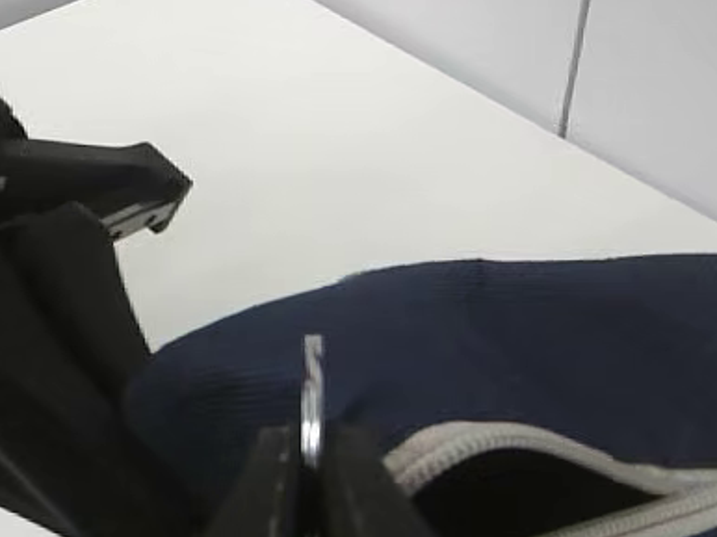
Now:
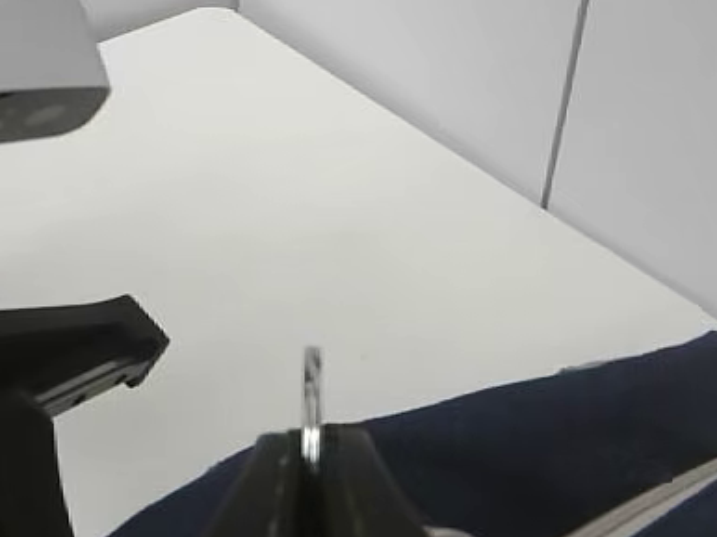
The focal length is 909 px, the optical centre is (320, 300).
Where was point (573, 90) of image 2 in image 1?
[589, 11]
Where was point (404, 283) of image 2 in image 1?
[422, 215]
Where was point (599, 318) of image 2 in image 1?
[622, 242]
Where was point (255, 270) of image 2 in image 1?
[271, 208]
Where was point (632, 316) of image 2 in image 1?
[656, 238]
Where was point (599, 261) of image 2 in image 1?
[619, 185]
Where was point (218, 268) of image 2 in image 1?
[234, 208]
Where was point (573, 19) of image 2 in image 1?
out of view
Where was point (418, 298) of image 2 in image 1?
[438, 229]
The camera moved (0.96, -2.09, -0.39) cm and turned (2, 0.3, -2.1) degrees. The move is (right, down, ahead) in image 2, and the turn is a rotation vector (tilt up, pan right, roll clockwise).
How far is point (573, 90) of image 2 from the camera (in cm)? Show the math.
Same point in image 1: (589, 11)
Lens distortion: small
Without the rotation = (589, 11) rotated by (-2, -0.3, 2.1) degrees = (591, 56)
Disparity in y = 56 - 90 = -34 px
Pixels from centre = 56 - 300 = -244 px
Depth = (focal length * move down - pixels from centre * move ahead) / disparity = (909 * (-2.09) - (-244) * (-0.39)) / (-34) = (-1899.81 - 95.16) / (-34) = -1994.97 / (-34) = 58.7 cm
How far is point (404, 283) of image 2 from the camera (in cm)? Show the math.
Same point in image 1: (422, 215)
Lens distortion: small
Without the rotation = (422, 215) rotated by (-2, -0.3, 2.1) degrees = (419, 251)
Disparity in y = 251 - 283 = -32 px
Pixels from centre = 251 - 300 = -49 px
Depth = (focal length * move down - pixels from centre * move ahead) / disparity = (909 * (-2.09) - (-49) * (-0.39)) / (-32) = (-1899.81 - 19.11) / (-32) = -1918.92 / (-32) = 60.0 cm
